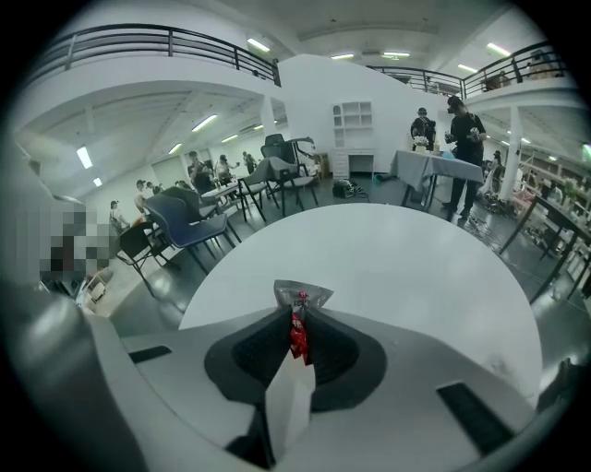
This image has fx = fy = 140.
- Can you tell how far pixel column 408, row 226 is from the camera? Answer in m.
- 0.25 m.
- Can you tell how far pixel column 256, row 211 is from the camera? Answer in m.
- 2.34 m.
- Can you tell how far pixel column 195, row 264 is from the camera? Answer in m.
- 1.40 m.
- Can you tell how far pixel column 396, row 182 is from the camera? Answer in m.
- 2.73 m.
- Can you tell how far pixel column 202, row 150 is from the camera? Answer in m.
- 4.23 m.
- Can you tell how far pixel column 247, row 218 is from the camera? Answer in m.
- 2.18 m.
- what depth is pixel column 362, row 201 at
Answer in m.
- 2.06 m.
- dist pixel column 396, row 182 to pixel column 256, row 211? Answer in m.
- 3.15 m.
